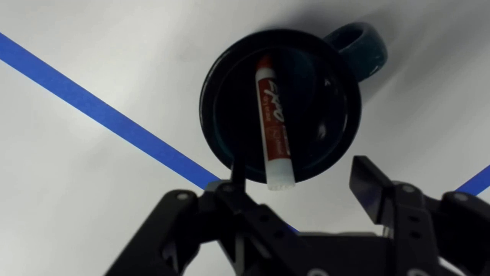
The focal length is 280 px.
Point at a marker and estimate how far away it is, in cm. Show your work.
Position in the image: (273, 123)
Edges: (260, 125), (284, 121)
Size in the image = sqrt((284 - 260)**2 + (125 - 121)**2) = 24 px
Real size ~ 1.7 cm
Distance = focal length * real size / size in the image = 280 * 1.7 / 24 = 19.8 cm
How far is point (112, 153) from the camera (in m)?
0.295
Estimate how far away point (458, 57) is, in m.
0.245
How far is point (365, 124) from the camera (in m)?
0.275
